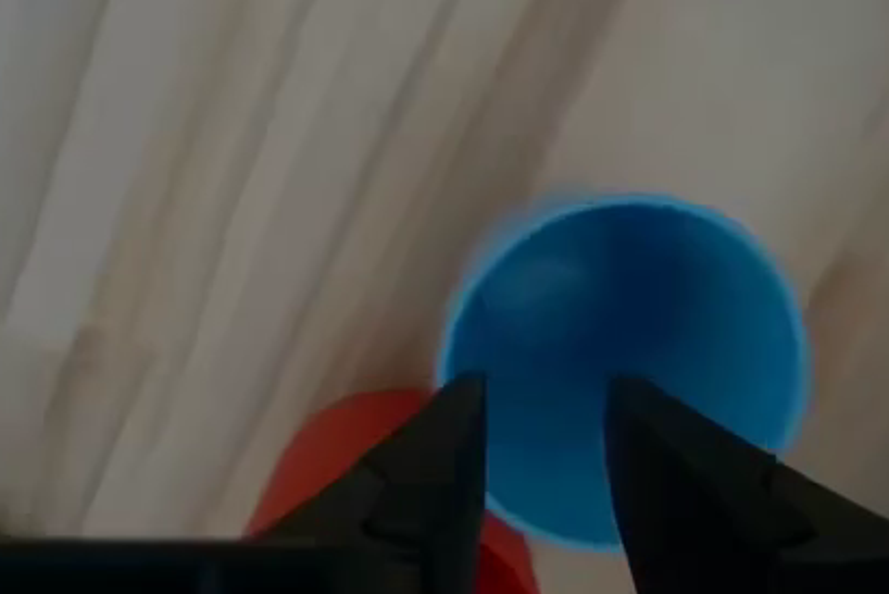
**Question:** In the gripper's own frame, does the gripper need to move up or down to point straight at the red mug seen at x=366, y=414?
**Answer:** For pointing at the red mug seen at x=366, y=414, the required vertical shift in the gripper's own frame is down.

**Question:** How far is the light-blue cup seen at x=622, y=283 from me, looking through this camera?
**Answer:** The depth is 0.229 metres.

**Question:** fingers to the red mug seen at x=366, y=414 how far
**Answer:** 0.125 metres, roughly.

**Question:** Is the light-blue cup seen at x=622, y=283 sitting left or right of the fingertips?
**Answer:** The answer is right.

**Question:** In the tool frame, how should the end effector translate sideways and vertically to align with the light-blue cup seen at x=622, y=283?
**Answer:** Move the gripper 0.031 metres right and 0.021 metres down.

